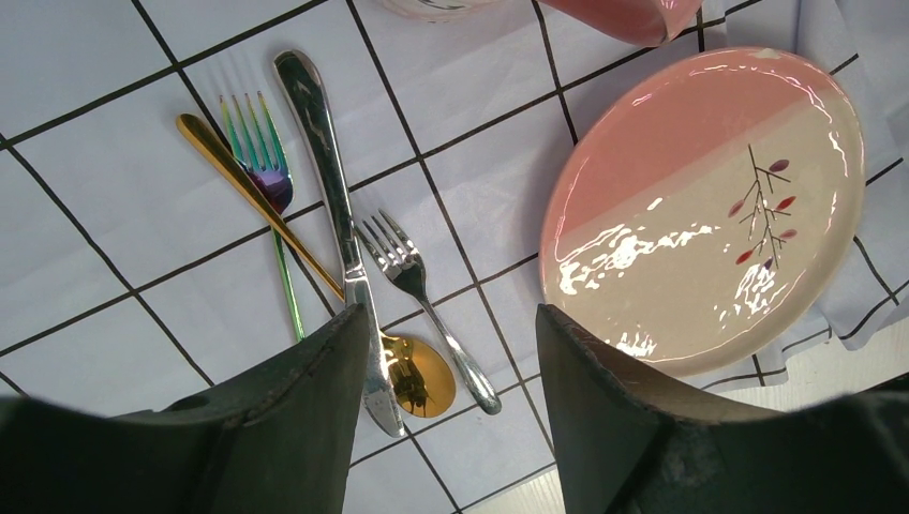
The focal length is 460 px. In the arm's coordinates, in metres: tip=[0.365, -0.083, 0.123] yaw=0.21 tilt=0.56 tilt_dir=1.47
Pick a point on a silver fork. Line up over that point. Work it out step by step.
Silver fork: at (402, 267)
Going straight down, the gripper lands at: (415, 223)
Gap right in the image ~ -0.008 m
Gap up in the image ~ -0.025 m
Image right, in the arm's axes = (cos(yaw), sin(yaw)) = (cos(0.21), sin(0.21)) = (0.978, 0.208)
Image up, in the arm's axes = (-sin(yaw), cos(yaw)) = (-0.208, 0.978)
Move = gap right * image right + gap up * image up = -0.008 * (0.978, 0.208) + (-0.025) * (-0.208, 0.978) = (-0.003, -0.026) m
Goal = tip + move = (0.365, -0.083) + (-0.003, -0.026) = (0.362, -0.109) m
Length of the move = sqrt((-0.003)**2 + (-0.026)**2) = 0.026 m
Already lined up (within 0.02 m)? 0.026 >= 0.02, so no
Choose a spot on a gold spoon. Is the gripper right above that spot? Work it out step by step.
Gold spoon: at (421, 375)
Going straight down, the gripper lands at: (415, 223)
Gap right in the image ~ 0.001 m
Gap up in the image ~ -0.098 m
Image right, in the arm's axes = (cos(yaw), sin(yaw)) = (cos(0.21), sin(0.21)) = (0.978, 0.208)
Image up, in the arm's axes = (-sin(yaw), cos(yaw)) = (-0.208, 0.978)
Move = gap right * image right + gap up * image up = 0.001 * (0.978, 0.208) + (-0.098) * (-0.208, 0.978) = (0.021, -0.096) m
Goal = tip + move = (0.365, -0.083) + (0.021, -0.096) = (0.386, -0.179) m
Length of the move = sqrt(0.021**2 + (-0.096)**2) = 0.098 m
Lined up (within 0.02 m)? 0.098 >= 0.02, so no
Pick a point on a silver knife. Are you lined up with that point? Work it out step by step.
Silver knife: at (298, 74)
Going straight down, the gripper lands at: (415, 223)
Gap right in the image ~ -0.052 m
Gap up in the image ~ 0.076 m
Image right, in the arm's axes = (cos(yaw), sin(yaw)) = (cos(0.21), sin(0.21)) = (0.978, 0.208)
Image up, in the arm's axes = (-sin(yaw), cos(yaw)) = (-0.208, 0.978)
Move = gap right * image right + gap up * image up = -0.052 * (0.978, 0.208) + 0.076 * (-0.208, 0.978) = (-0.067, 0.064) m
Goal = tip + move = (0.365, -0.083) + (-0.067, 0.064) = (0.298, -0.019) m
Length of the move = sqrt((-0.067)**2 + 0.064**2) = 0.093 m
Lined up (within 0.02 m)? 0.093 >= 0.02, so no
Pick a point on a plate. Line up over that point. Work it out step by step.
Plate: at (705, 209)
Going straight down, the gripper lands at: (415, 223)
Gap right in the image ~ 0.176 m
Gap up in the image ~ 0.000 m
Image right, in the arm's axes = (cos(yaw), sin(yaw)) = (cos(0.21), sin(0.21)) = (0.978, 0.208)
Image up, in the arm's axes = (-sin(yaw), cos(yaw)) = (-0.208, 0.978)
Move = gap right * image right + gap up * image up = 0.176 * (0.978, 0.208) + 0.000 * (-0.208, 0.978) = (0.172, 0.037) m
Goal = tip + move = (0.365, -0.083) + (0.172, 0.037) = (0.537, -0.046) m
Length of the move = sqrt(0.172**2 + 0.037**2) = 0.176 m
Already lined up (within 0.02 m)? 0.176 >= 0.02, so no
